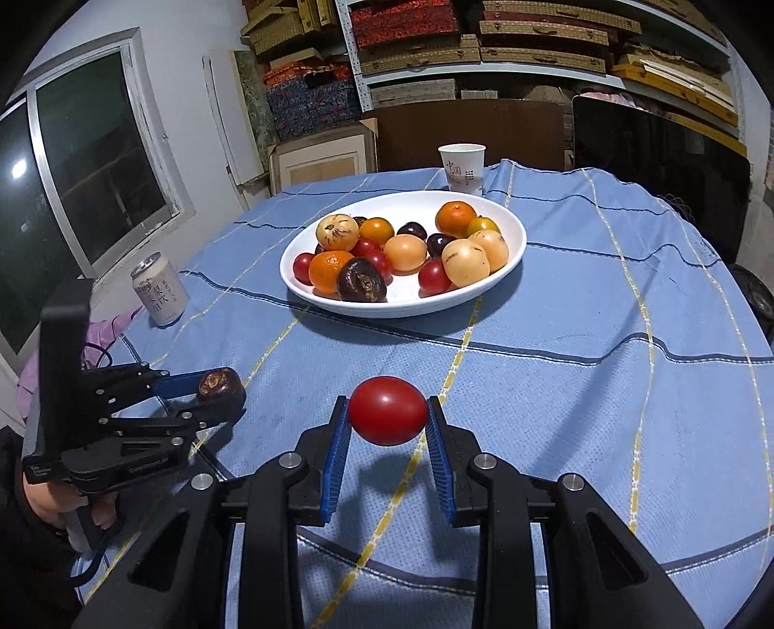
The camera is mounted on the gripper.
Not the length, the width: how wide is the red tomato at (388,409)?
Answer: 3.0 centimeters
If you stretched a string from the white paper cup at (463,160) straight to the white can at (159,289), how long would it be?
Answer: 45.6 centimeters
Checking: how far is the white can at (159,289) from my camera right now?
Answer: 29.9 centimeters
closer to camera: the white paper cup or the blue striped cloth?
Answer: the blue striped cloth
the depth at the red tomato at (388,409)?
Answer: 10.6 centimeters
